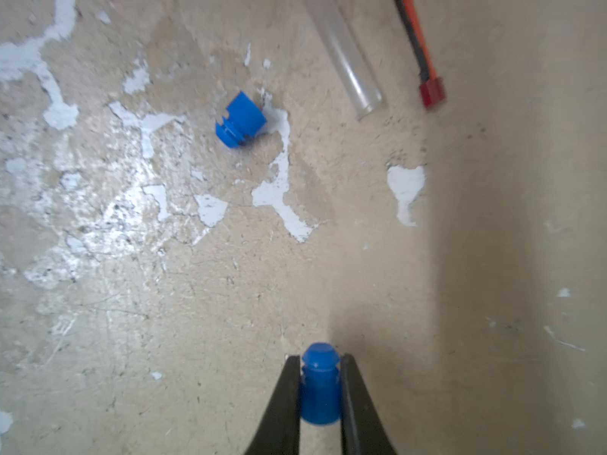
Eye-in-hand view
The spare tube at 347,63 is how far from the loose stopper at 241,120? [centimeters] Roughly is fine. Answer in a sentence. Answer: Measured in 3D, the distance from the loose stopper at 241,120 to the spare tube at 347,63 is 6 cm.
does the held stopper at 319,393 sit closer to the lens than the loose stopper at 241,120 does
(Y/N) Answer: Y
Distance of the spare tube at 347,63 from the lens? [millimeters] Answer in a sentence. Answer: The spare tube at 347,63 sits 126 mm from the camera.
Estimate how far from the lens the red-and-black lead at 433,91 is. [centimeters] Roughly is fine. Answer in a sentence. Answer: The camera sees the red-and-black lead at 433,91 at a depth of 12 cm.
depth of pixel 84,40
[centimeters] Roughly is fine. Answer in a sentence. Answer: Looking through the camera, pixel 84,40 is about 12 cm away.
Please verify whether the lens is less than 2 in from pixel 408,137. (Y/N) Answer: N
